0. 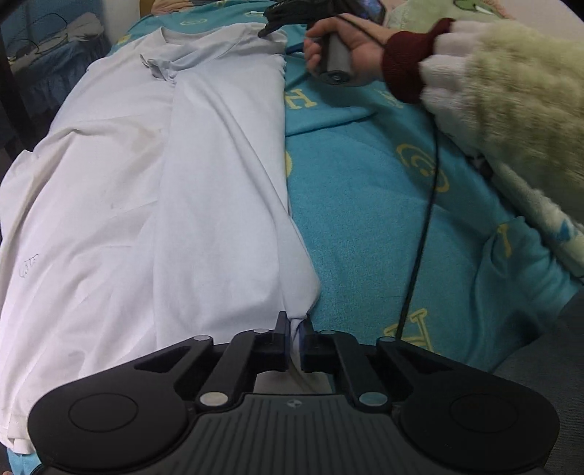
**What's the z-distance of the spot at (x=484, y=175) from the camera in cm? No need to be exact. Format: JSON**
{"value_cm": 30}

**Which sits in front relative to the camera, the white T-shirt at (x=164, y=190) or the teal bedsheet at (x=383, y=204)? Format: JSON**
{"value": "white T-shirt"}

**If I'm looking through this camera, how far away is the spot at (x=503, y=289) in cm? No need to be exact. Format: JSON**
{"value_cm": 19}

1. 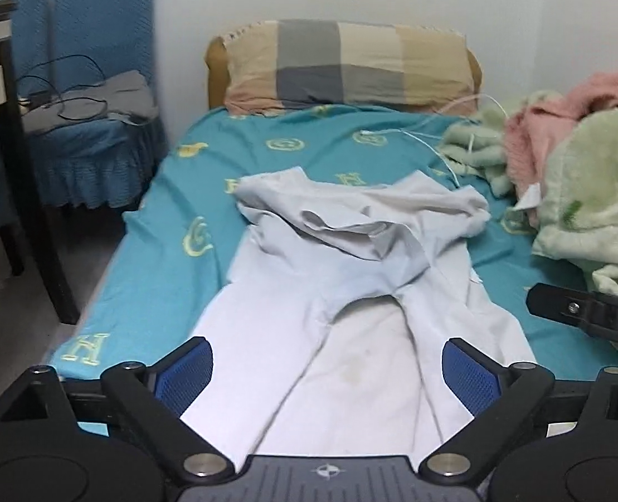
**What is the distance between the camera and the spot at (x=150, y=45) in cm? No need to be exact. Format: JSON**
{"value_cm": 117}

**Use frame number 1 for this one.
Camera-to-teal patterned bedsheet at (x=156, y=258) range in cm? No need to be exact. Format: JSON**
{"value_cm": 50}

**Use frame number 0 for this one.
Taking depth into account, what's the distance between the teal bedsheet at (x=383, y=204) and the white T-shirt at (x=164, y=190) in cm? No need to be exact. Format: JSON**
{"value_cm": 17}

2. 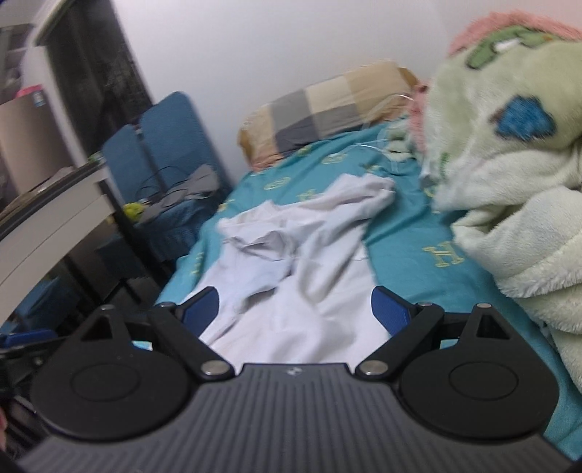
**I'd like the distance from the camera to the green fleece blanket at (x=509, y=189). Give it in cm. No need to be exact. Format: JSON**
{"value_cm": 17}

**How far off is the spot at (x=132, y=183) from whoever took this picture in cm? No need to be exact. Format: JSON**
{"value_cm": 137}

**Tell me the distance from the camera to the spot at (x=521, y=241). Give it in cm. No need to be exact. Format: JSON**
{"value_cm": 14}

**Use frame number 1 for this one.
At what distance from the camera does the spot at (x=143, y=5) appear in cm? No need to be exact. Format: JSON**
{"value_cm": 109}

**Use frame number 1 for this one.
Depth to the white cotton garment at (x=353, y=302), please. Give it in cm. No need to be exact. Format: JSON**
{"value_cm": 42}

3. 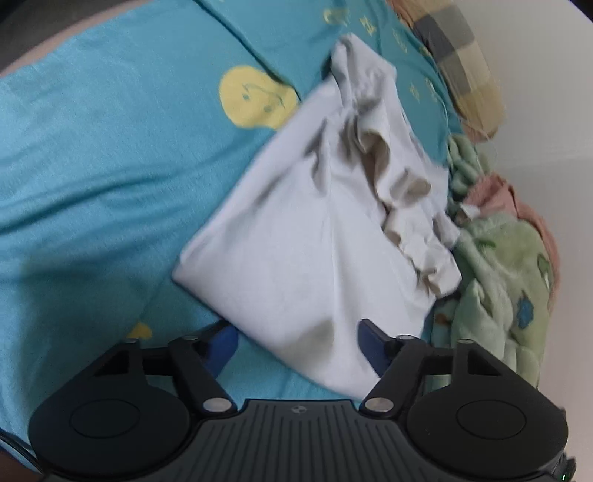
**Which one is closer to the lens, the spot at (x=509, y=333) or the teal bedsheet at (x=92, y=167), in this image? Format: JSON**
{"value": "teal bedsheet at (x=92, y=167)"}

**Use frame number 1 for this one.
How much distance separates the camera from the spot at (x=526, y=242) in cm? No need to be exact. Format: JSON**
{"value_cm": 59}

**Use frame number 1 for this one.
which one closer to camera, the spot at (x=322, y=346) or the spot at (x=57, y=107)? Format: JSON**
{"value": "spot at (x=322, y=346)"}

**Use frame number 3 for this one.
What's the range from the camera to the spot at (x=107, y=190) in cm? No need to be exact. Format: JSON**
{"value_cm": 11}

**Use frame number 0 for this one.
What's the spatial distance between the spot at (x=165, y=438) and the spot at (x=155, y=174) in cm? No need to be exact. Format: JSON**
{"value_cm": 20}

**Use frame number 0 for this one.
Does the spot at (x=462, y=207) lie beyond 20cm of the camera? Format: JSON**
{"value": true}

